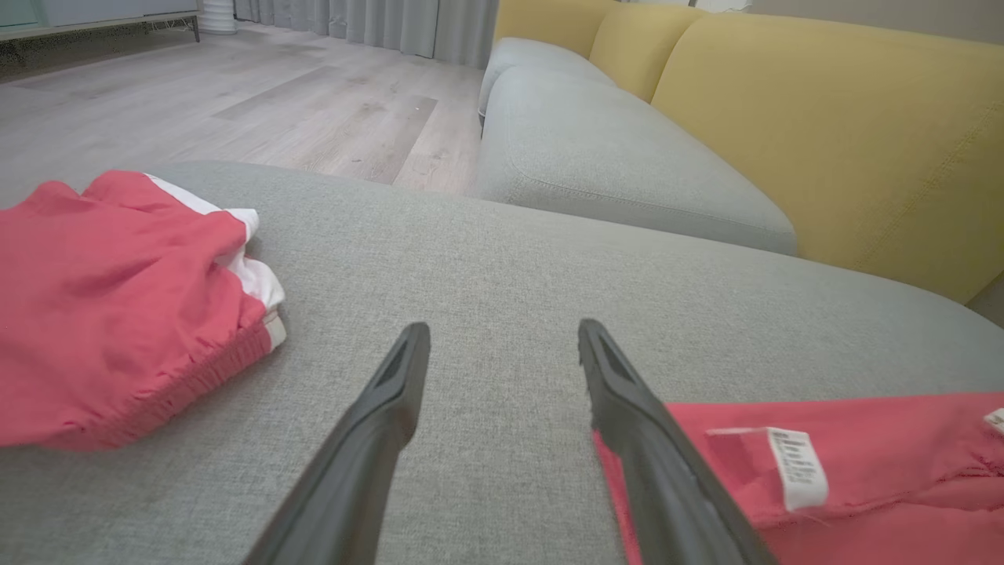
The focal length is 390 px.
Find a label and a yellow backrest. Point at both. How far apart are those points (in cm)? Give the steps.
Label: pixel (800, 468), depth ≈ 17.9 cm
Yellow backrest: pixel (849, 112), depth ≈ 66.5 cm
Gap across the image ≈ 64.4 cm
Depth gap = 66.5 − 17.9 = 48.6 cm
Total distance = √(gap across the image² + depth gap²) = √(64.4² + 48.6²) = 80.7 cm
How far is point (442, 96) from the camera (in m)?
2.285
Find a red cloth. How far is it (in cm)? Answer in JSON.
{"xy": [907, 450], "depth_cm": 18.4}
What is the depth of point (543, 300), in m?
0.270
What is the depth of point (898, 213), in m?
0.579
